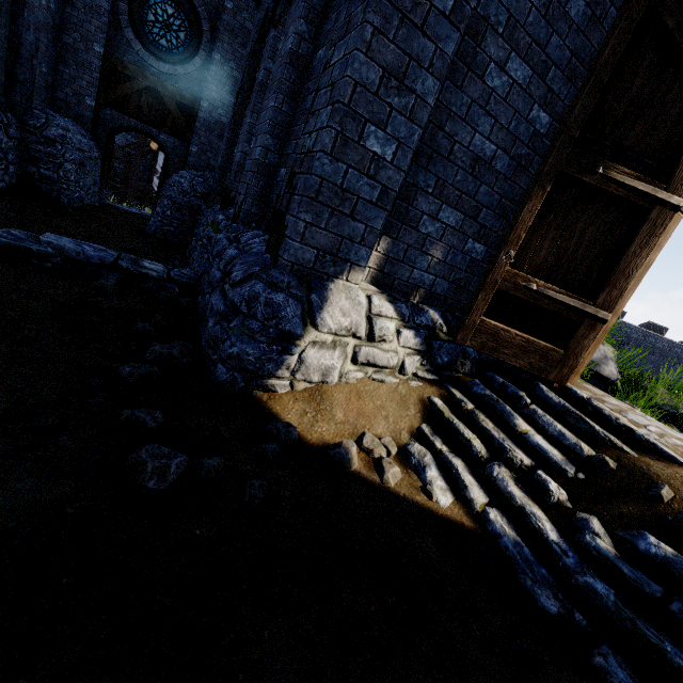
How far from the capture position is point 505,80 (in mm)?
3445

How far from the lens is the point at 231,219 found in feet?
19.9

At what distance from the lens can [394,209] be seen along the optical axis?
11.7 ft

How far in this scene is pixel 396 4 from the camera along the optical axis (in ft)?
8.41

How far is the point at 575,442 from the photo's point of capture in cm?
333

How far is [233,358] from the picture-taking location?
2857mm

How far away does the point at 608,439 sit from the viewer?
11.0 ft

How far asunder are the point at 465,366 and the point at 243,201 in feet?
13.5

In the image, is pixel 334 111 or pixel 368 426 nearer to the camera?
pixel 334 111

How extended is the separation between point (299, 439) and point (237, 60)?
46.2 ft

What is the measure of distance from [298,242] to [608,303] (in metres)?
3.23

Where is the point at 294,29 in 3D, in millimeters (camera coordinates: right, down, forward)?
(-655, -4306, 4711)

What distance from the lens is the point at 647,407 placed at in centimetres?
677

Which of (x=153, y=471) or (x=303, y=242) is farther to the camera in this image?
(x=303, y=242)

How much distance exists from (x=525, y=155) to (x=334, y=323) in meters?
3.03

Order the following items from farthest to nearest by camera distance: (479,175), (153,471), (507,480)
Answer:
(479,175) → (507,480) → (153,471)

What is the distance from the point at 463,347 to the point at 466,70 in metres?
2.82

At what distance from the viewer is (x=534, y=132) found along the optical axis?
151 inches

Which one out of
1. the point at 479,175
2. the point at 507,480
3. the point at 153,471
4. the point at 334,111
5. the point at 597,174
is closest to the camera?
the point at 153,471

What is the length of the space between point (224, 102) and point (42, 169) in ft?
20.6

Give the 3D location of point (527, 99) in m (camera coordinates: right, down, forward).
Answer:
(1.98, -2.57, 3.63)

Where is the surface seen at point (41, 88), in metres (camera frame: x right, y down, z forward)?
(-8.50, -7.17, 9.66)

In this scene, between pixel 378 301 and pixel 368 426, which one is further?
pixel 378 301
